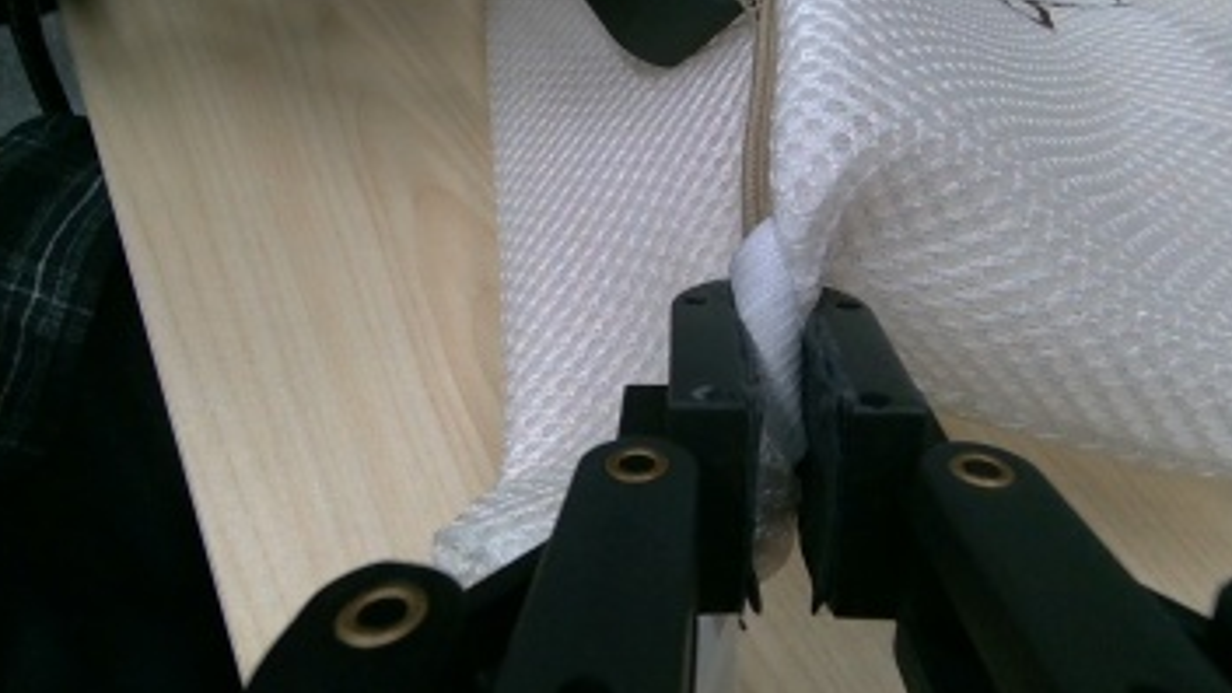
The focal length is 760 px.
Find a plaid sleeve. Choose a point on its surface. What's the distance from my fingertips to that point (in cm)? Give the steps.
Where the fingertips would meet: pixel (748, 331), depth ≈ 11.2 cm
Plaid sleeve: pixel (33, 236), depth ≈ 25.3 cm
Ahead = object depth - fingertip depth = 25.3 - 11.2 = 14.1 cm
Right of the fingertips ≈ -22.8 cm
Down from the fingertips ≈ -2.3 cm
Distance = √(ahead² + right² + down²) = √(14.1² + (-22.8)² + (-2.3)²) = 26.9 cm
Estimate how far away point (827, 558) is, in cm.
7.5
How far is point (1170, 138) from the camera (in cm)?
18.3
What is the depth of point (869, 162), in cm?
9.5
